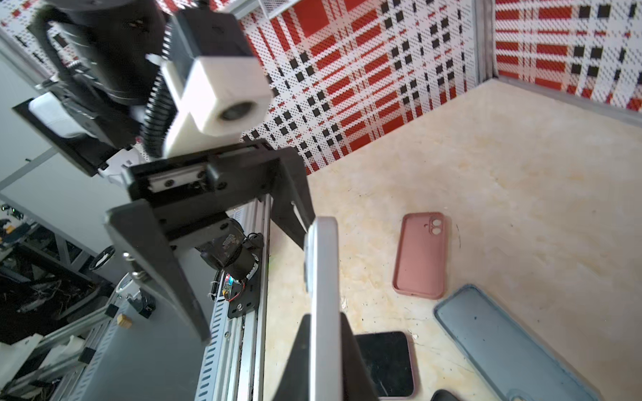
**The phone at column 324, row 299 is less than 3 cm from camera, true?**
Nope.

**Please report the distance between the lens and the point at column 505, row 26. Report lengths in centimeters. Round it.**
I'd say 59 cm.

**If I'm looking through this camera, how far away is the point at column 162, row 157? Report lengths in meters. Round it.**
0.16 m, roughly.

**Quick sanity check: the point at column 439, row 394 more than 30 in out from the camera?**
Nope.

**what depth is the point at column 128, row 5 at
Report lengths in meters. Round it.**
The depth is 0.13 m.

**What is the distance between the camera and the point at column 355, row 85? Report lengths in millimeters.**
It's 676 mm away.

